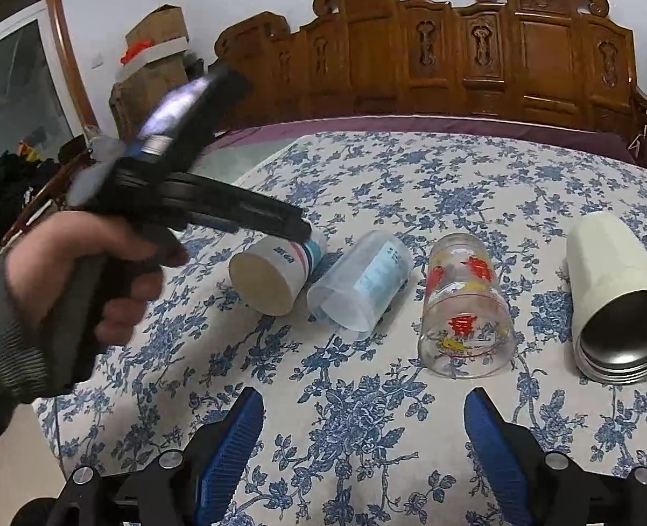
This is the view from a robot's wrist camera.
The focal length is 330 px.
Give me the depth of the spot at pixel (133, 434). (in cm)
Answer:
About 23.8cm.
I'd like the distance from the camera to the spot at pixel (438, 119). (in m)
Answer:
1.085m or so.
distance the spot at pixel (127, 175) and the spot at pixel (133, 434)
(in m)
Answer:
approx 0.230m
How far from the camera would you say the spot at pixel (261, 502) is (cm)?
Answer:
It's roughly 17.3cm from the lens.
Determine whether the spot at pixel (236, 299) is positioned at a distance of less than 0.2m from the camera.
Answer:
no
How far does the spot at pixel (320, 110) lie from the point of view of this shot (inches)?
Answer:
Looks like 57.1in.
